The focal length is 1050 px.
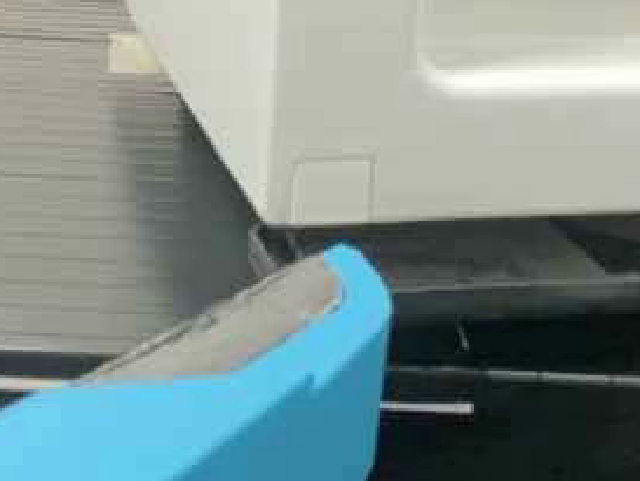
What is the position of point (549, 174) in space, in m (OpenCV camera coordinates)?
(0.053, -0.016, 0.253)

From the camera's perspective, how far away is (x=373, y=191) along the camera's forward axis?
0.803ft

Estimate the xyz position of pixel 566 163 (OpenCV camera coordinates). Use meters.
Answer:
(0.057, -0.018, 0.252)

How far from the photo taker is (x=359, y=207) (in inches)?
9.69

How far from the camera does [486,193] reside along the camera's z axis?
0.824ft

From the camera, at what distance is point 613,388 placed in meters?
0.26

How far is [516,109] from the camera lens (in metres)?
0.24

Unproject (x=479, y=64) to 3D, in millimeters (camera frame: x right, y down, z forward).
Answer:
(37, -40, 245)

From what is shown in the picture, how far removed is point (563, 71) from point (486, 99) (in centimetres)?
2.0

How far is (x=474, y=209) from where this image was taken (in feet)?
0.83

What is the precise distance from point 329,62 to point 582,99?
60mm

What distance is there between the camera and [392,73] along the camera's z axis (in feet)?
0.76

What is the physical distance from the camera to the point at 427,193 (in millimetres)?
248

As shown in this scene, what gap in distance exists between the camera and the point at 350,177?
0.24 meters
